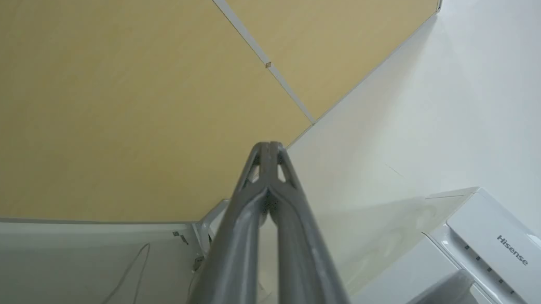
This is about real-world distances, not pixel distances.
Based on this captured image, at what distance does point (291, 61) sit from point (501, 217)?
22.50 inches

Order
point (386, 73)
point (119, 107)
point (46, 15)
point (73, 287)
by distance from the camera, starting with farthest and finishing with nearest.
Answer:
point (386, 73), point (73, 287), point (119, 107), point (46, 15)

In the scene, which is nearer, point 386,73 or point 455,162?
point 455,162

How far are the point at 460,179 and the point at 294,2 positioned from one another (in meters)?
0.82

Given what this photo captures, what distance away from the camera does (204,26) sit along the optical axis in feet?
1.63

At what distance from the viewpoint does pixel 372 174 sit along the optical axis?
3.300 feet

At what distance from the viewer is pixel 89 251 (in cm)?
77.8

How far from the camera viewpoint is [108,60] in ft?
1.47

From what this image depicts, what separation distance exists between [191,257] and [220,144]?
0.58 m

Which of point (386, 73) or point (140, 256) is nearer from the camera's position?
point (140, 256)

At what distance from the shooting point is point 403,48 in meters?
1.05

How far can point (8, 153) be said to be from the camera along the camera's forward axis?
475mm

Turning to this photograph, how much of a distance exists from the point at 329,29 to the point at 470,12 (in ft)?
2.48

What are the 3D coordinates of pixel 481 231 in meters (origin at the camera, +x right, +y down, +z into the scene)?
(0.358, 0.136, 0.424)

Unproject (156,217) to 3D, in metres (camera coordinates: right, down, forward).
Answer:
(-0.409, 0.234, 0.924)

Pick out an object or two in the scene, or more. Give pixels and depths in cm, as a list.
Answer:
- washing machine (487, 266): 40.8 cm

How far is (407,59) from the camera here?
3.402 ft

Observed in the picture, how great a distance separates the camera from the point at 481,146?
0.87 m
